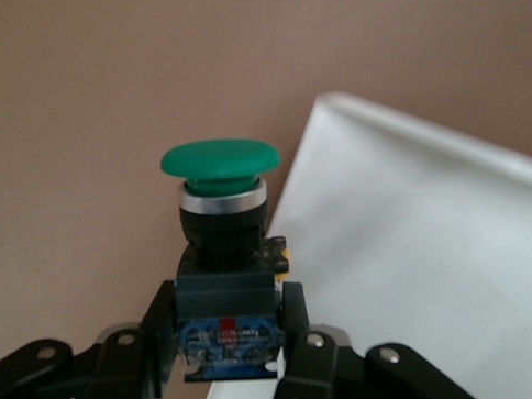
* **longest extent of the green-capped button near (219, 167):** 38 mm
